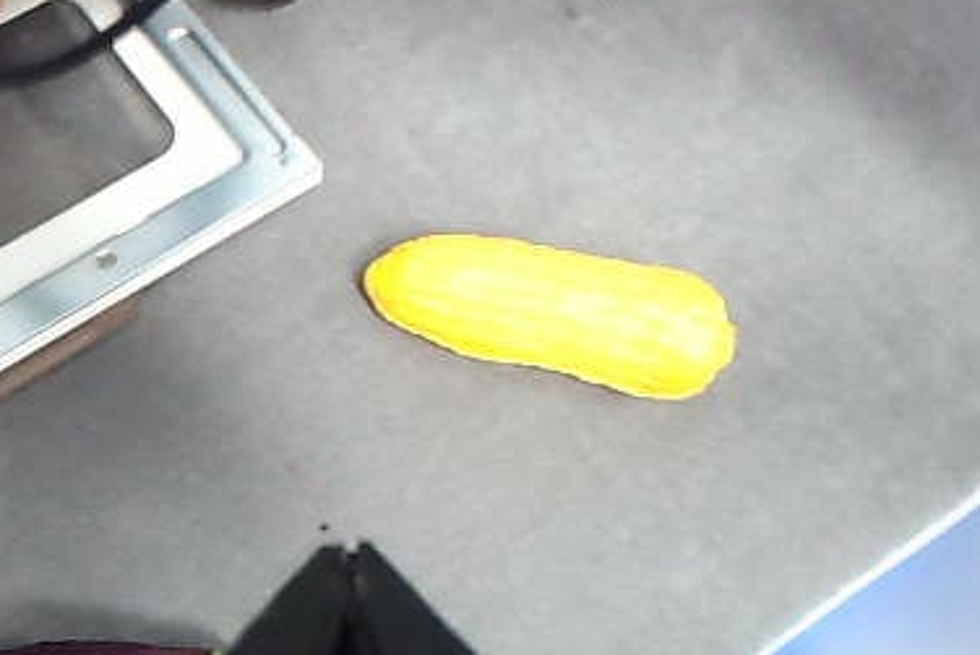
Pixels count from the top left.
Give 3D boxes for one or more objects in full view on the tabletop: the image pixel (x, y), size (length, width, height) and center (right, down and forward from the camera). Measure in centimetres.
yellow corn cob: [658, 332]; [13.2, 4.4, 4.1]; [1.9, -0.3, 45.1] cm

